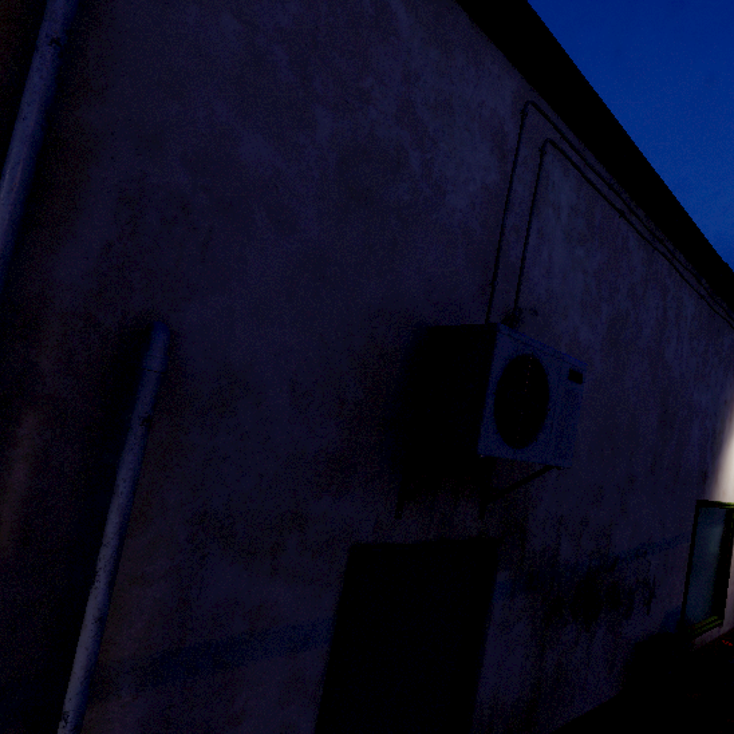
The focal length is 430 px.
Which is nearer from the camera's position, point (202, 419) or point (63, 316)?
point (63, 316)

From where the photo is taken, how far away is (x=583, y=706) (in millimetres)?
3317

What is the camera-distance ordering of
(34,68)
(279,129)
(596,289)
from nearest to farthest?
(34,68) → (279,129) → (596,289)

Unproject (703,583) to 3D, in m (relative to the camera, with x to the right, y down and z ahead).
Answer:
(4.14, 2.67, 5.29)

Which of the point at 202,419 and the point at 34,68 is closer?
the point at 34,68

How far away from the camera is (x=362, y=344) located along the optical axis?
186 centimetres

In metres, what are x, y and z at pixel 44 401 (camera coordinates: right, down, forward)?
(-0.91, 0.10, 1.18)

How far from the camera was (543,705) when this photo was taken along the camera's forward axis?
2937mm

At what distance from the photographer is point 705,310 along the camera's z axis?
182 inches

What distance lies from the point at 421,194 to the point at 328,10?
2.55ft

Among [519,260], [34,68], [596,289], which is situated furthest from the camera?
[596,289]

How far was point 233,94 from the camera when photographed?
4.86 feet

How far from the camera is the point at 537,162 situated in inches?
103

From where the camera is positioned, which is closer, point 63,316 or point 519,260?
point 63,316

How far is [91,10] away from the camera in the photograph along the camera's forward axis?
1.23m

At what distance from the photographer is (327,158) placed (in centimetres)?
172

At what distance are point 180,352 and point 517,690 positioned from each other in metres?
2.98

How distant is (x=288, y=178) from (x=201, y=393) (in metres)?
0.85

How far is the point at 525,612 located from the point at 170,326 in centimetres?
276

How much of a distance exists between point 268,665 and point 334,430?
94 centimetres

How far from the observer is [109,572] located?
3.85 ft

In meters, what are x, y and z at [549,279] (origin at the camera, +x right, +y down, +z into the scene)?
(1.15, -0.55, 2.75)

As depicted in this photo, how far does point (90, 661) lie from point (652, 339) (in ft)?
14.2
